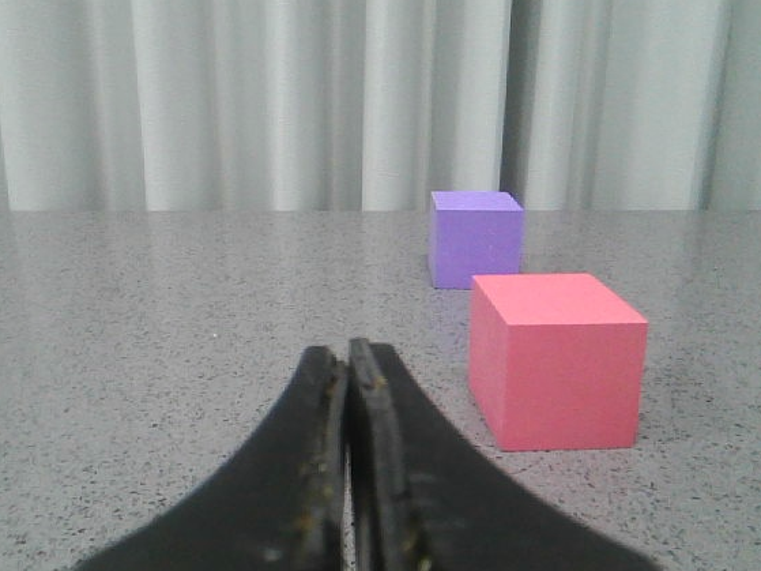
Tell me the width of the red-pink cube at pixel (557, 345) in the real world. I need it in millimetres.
82 mm
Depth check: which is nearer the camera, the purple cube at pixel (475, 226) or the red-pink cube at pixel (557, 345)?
the red-pink cube
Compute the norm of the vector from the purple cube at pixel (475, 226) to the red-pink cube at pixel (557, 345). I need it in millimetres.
199 mm
